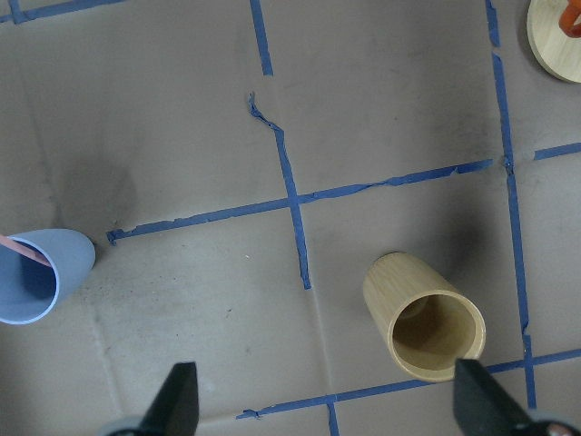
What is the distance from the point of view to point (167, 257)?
46.7 cm

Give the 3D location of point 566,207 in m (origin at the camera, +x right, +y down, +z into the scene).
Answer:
(0.299, -0.008, 0.463)

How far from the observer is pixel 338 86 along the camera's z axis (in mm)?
440

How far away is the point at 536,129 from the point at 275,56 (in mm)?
289

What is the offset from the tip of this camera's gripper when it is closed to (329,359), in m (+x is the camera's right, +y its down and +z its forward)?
(0.028, 0.108, 0.329)

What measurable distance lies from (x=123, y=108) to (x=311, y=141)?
7.94 inches

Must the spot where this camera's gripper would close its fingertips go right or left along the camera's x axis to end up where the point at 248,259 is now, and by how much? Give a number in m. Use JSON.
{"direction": "left", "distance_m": 0.064}

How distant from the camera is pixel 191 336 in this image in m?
0.482

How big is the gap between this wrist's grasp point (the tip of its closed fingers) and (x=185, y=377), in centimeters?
5.4

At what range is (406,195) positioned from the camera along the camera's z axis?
18.07 inches

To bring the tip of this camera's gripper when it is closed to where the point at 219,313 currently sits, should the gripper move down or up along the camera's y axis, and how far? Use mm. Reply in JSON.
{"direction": "down", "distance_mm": 52}

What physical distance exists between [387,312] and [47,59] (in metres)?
0.422

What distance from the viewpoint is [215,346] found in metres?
0.484

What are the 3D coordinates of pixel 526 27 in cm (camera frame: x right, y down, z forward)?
(23.9, -19.4, 43.2)

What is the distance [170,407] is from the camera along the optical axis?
4.51 inches

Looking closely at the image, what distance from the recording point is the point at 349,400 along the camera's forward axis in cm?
49.8

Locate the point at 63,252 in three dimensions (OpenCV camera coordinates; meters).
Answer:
(-0.216, 0.035, 0.388)

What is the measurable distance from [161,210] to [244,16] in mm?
221

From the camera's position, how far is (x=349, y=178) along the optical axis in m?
0.455

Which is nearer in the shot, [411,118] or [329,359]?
[411,118]

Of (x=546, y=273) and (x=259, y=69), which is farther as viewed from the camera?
(x=546, y=273)

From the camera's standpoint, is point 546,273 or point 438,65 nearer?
point 438,65

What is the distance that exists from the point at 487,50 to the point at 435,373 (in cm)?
32.7

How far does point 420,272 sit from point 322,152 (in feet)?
0.525

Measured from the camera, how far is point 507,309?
0.481 m
